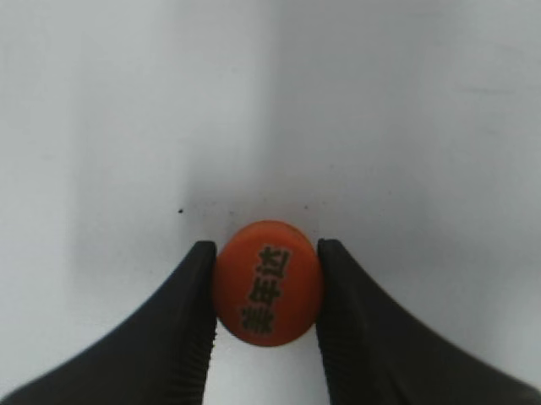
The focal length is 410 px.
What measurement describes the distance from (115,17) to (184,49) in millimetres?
21

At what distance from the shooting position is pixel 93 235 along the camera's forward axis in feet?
0.398

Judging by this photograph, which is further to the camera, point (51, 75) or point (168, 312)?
point (51, 75)

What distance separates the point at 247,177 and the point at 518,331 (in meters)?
0.090

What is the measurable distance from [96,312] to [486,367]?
10.4cm

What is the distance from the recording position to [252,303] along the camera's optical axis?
0.097 meters

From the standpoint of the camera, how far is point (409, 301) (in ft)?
0.395

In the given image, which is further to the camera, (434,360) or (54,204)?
(54,204)

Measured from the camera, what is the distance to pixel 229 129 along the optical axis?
0.116 meters

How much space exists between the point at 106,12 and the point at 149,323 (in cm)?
8.5

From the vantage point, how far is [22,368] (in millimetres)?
126

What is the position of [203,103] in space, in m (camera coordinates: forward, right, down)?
(0.116, -0.019, -0.023)

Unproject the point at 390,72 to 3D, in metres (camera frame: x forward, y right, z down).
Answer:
(0.113, 0.032, -0.031)

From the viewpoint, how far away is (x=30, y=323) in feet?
0.409

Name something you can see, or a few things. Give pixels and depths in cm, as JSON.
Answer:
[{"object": "cap", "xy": [268, 283], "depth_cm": 9.7}]

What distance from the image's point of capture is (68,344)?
0.410 ft

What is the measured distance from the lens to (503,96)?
113 mm
